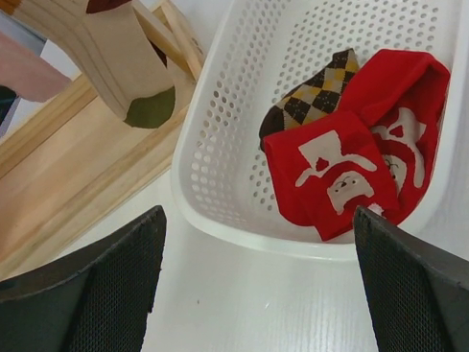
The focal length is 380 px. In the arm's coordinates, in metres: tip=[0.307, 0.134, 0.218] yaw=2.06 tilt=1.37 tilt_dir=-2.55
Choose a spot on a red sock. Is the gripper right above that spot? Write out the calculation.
Red sock: at (327, 167)
Going straight down, the gripper lands at: (374, 289)
Gap right in the image ≈ -0.013 m
Gap up in the image ≈ 0.091 m
Image right, in the arm's axes = (cos(yaw), sin(yaw)) = (cos(2.06), sin(2.06)) = (-0.470, 0.883)
Image up, in the arm's axes = (-sin(yaw), cos(yaw)) = (-0.883, -0.470)
Move = gap right * image right + gap up * image up = -0.013 * (-0.470, 0.883) + 0.091 * (-0.883, -0.470) = (-0.074, -0.054) m
New position = tip + move = (0.307, 0.134) + (-0.074, -0.054) = (0.233, 0.080) m
Length of the move = sqrt((-0.074)^2 + (-0.054)^2) = 0.092 m
Lined up (within 0.02 m)? 0.092 >= 0.02, so no
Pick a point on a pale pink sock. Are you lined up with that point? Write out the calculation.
Pale pink sock: at (1, 61)
Going straight down, the gripper lands at: (374, 289)
Gap right in the image ≈ -0.184 m
Gap up in the image ≈ 0.132 m
Image right, in the arm's axes = (cos(yaw), sin(yaw)) = (cos(2.06), sin(2.06)) = (-0.470, 0.883)
Image up, in the arm's axes = (-sin(yaw), cos(yaw)) = (-0.883, -0.470)
Move = gap right * image right + gap up * image up = -0.184 * (-0.470, 0.883) + 0.132 * (-0.883, -0.470) = (-0.030, -0.225) m
New position = tip + move = (0.307, 0.134) + (-0.030, -0.225) = (0.277, -0.091) m
Length of the move = sqrt((-0.030)^2 + (-0.225)^2) = 0.227 m
Lined up (within 0.02 m)? 0.227 >= 0.02, so no
